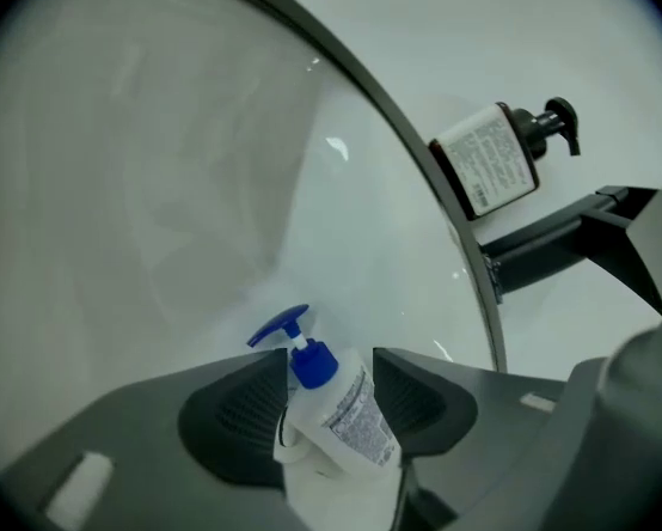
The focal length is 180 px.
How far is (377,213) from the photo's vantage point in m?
0.104

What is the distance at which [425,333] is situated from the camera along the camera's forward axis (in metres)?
0.119

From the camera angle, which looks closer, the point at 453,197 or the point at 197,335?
the point at 453,197

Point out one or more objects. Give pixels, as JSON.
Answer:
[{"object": "black pump", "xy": [498, 159]}, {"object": "blue pump", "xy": [329, 421]}]

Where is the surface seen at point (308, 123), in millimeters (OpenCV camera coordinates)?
(-14, -87, 93)

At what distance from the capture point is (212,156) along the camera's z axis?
0.105 m

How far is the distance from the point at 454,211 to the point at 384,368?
0.337 feet

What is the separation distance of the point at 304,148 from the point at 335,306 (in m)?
0.107

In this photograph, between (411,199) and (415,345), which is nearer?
(411,199)

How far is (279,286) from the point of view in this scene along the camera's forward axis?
0.424 feet

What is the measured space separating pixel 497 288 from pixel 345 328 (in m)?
0.135

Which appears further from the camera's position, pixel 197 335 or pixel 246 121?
pixel 197 335

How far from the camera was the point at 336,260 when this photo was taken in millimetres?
117

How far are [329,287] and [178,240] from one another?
0.124m

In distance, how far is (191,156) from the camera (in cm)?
10.4

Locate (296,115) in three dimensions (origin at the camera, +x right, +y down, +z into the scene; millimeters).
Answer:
(-21, -94, 92)

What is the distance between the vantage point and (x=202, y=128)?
99 mm

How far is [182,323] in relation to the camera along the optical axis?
0.130 metres
